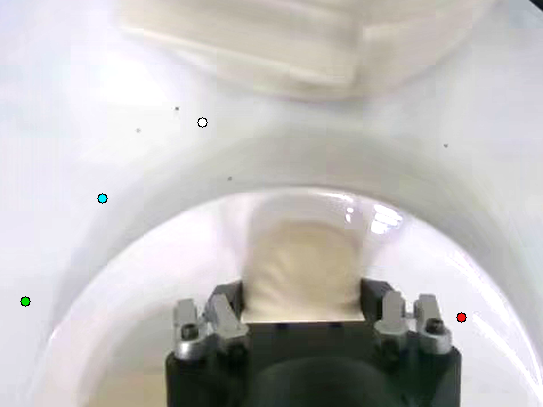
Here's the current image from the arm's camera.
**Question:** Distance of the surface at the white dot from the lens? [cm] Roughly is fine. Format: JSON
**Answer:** {"estimate_cm": 26}

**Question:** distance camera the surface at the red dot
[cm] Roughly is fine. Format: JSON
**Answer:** {"estimate_cm": 24}

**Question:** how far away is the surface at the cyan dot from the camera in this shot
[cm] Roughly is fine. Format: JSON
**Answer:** {"estimate_cm": 25}

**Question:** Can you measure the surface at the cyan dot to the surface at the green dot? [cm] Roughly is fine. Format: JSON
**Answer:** {"estimate_cm": 8}

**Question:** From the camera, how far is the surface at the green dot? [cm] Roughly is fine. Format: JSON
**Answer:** {"estimate_cm": 25}

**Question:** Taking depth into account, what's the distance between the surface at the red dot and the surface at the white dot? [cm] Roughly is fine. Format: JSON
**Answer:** {"estimate_cm": 22}

